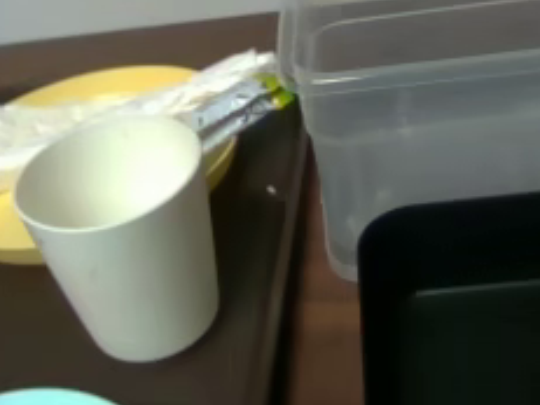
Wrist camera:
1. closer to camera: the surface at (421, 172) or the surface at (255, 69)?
the surface at (421, 172)
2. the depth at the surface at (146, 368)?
about 32.8 cm
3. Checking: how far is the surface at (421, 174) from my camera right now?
about 32.0 cm
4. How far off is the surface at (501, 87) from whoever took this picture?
about 28.8 cm
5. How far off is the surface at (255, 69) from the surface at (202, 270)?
about 16.3 cm
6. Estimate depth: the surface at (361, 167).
about 31.7 cm
